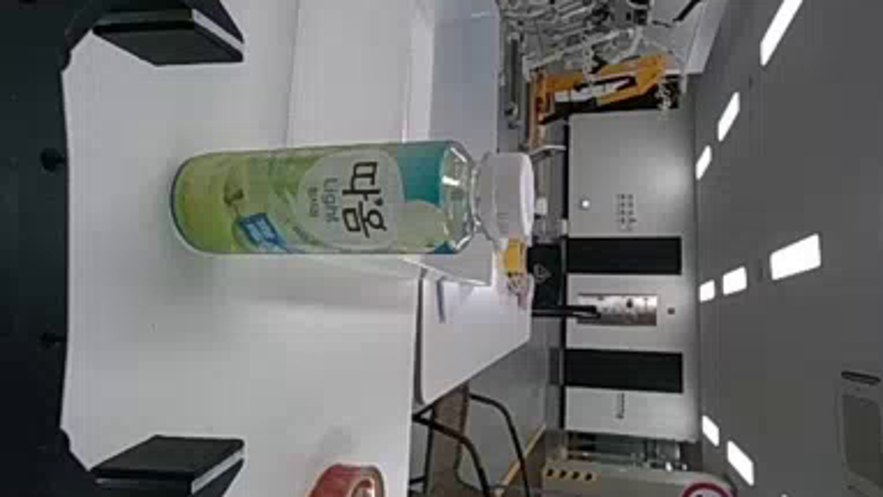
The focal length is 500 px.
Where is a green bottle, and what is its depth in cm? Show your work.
Location: (373, 197)
Edges: (352, 146), (352, 253)
Apparent span = 253 - 146 = 107 px
Actual span ~ 5.0 cm
Depth = focal length * actual span / apparent span = 500 * 5.0 / 107 = 23.4 cm
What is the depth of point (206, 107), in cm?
27.6
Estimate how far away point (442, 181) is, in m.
0.22
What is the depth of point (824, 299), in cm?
405.3
